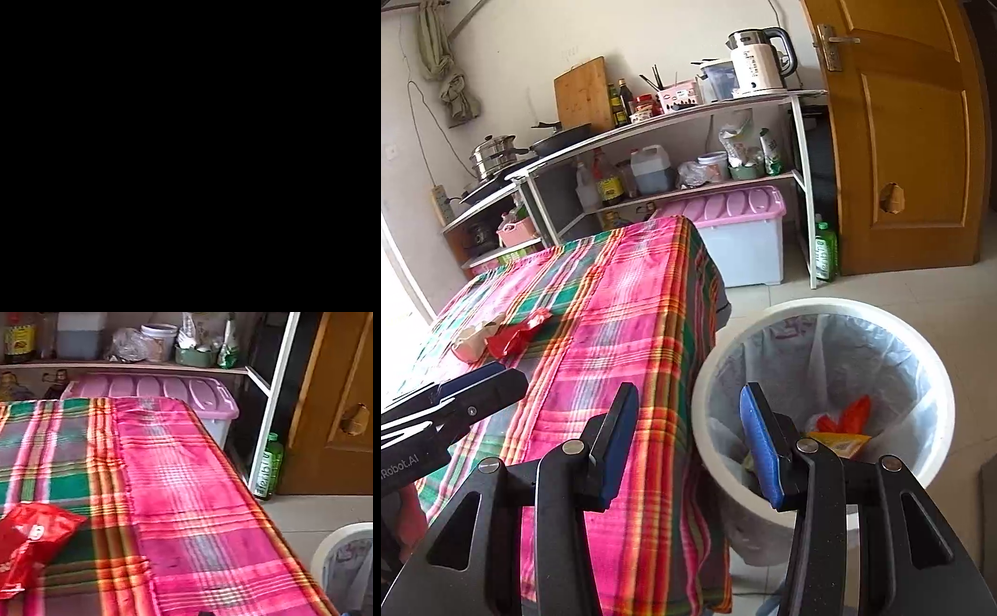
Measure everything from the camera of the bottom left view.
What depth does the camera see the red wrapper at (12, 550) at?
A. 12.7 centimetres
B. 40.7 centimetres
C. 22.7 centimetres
C

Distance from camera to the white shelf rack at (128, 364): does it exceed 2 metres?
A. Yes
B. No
B

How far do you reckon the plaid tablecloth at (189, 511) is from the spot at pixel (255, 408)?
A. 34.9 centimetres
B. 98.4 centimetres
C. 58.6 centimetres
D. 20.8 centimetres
B

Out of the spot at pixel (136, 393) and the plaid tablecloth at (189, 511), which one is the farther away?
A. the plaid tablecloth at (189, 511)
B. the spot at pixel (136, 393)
B

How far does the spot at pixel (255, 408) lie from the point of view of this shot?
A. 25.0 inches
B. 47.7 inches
B

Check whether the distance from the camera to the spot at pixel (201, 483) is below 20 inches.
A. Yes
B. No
A

